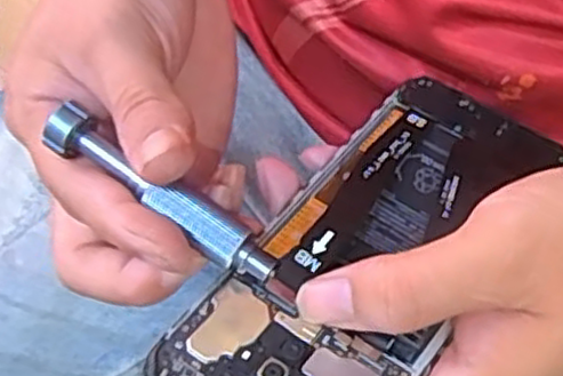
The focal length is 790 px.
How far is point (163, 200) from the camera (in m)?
0.246
